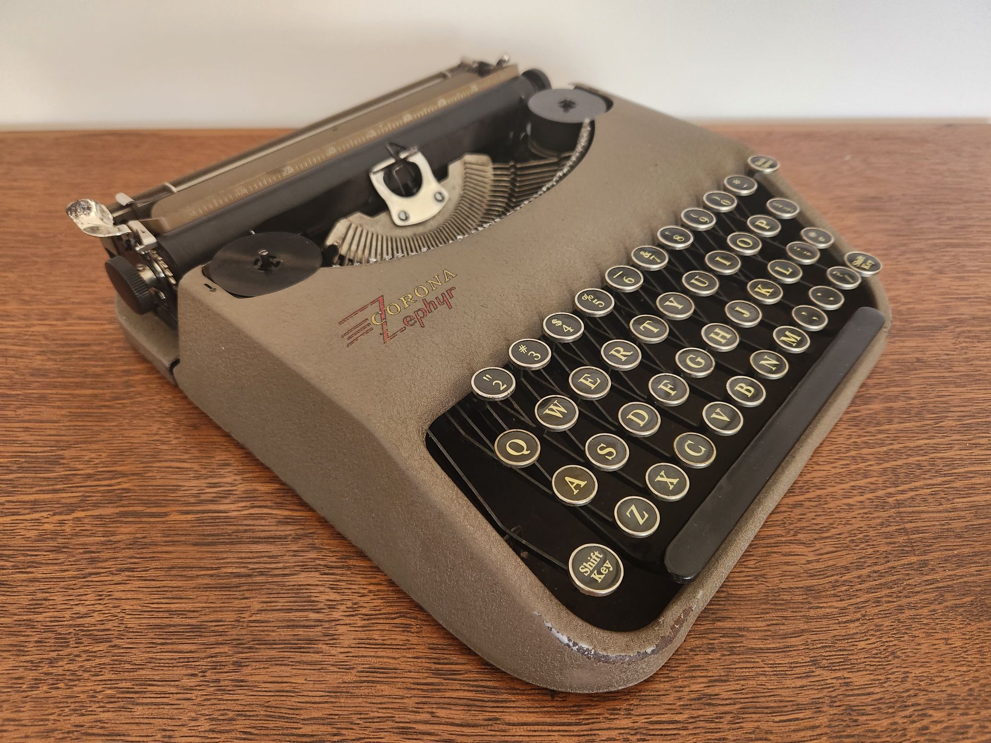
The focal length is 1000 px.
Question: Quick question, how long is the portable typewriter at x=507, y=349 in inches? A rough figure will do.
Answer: 11 in.

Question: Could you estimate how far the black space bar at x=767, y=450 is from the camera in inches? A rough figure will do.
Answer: 14 in.

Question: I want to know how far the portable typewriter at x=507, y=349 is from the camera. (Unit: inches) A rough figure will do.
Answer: 14 in.

